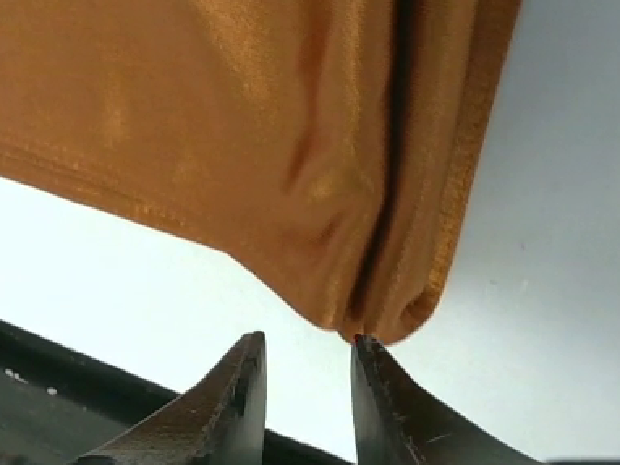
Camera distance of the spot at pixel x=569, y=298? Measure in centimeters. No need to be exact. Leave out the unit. 16
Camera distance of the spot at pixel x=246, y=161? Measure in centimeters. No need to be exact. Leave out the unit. 16
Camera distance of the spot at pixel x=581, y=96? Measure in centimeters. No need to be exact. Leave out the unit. 13
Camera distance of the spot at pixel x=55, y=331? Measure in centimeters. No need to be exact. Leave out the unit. 28
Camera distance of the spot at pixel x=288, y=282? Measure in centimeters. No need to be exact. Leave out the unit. 17
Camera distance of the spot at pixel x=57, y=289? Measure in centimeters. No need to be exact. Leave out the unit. 26
